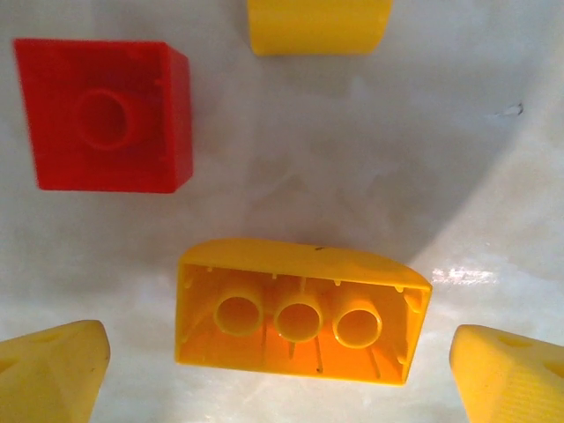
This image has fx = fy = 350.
In a frame centered on the upturned yellow lego seen at <300, 313> with image x pointing right, is the x coordinate of the red lego seen at <106, 115> negative or positive?
negative

Sorting the upturned yellow lego seen at <300, 313> and the red lego seen at <106, 115> by pixel row counted from the top, largest first, which ends up first in the list: the red lego seen at <106, 115> or the upturned yellow lego seen at <300, 313>?
the upturned yellow lego

Reading the picture downward from its upper edge, which comes last, the upturned yellow lego seen at <300, 313> or the red lego seen at <106, 115>?
the upturned yellow lego

If the red lego seen at <106, 115> were pushed a little toward the right edge of the frame, would it get farther from the centre?
no

